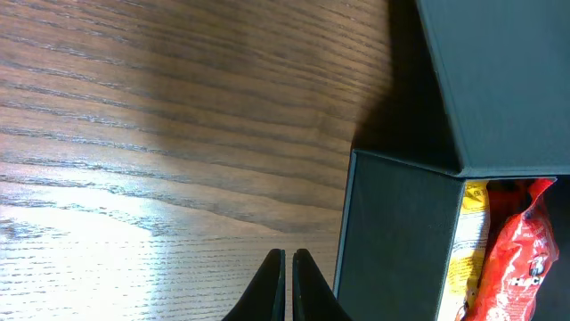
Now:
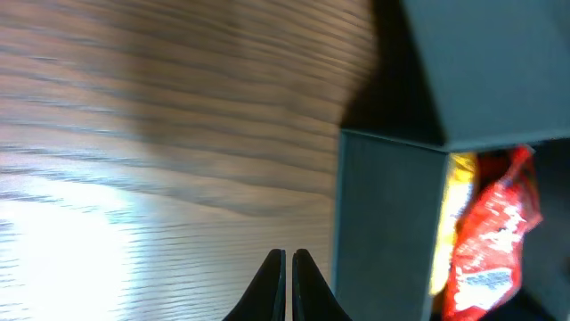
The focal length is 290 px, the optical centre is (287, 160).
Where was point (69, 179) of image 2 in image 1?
[93, 188]
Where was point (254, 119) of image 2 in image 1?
[270, 136]
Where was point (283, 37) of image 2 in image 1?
[302, 57]
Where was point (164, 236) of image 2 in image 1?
[180, 246]
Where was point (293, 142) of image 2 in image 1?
[307, 159]
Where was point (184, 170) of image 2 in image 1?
[201, 183]
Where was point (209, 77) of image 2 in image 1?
[230, 94]
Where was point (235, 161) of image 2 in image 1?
[250, 176]
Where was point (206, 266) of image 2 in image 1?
[217, 277]
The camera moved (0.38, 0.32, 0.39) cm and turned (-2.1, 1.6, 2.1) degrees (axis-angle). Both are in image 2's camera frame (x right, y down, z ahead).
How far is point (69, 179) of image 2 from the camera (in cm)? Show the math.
In image 1: (93, 188)
Lens distortion: small
With the camera's turn undone = (93, 188) rotated by (2.1, -1.6, -2.1) degrees = (83, 185)
Disparity in x = 83 - 69 = 14 px
Pixels from centre = 83 - 287 = -204 px
Depth = (focal length * move right - pixels from centre * move ahead) / disparity = (290 * 0.38 - (-204) * 0.39) / 14 = (110.2 - (-79.56)) / 14 = 189.76 / 14 = 13.6 cm
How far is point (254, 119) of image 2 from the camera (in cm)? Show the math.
In image 1: (270, 136)
Lens distortion: small
With the camera's turn undone = (270, 136) rotated by (2.1, -1.6, -2.1) degrees = (261, 126)
Disparity in x = 261 - 254 = 7 px, too small to triangulate
Depth by eye ≈ 16.9 cm
